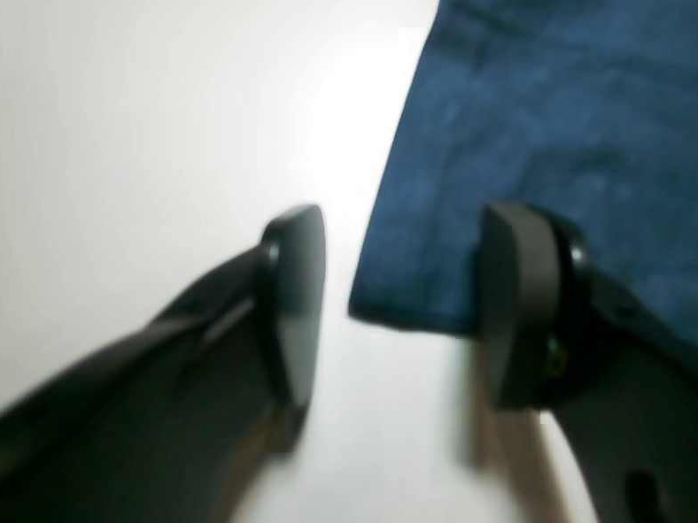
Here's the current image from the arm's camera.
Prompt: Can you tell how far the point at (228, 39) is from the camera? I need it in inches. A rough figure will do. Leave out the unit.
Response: 6

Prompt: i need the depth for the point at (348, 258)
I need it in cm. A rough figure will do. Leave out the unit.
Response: 13

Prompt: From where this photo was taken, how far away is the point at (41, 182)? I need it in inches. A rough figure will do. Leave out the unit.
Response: 5

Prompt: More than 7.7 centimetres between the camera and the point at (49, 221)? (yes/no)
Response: yes

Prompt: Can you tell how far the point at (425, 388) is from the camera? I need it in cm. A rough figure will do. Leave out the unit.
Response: 12

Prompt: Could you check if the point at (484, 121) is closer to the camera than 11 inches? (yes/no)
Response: yes

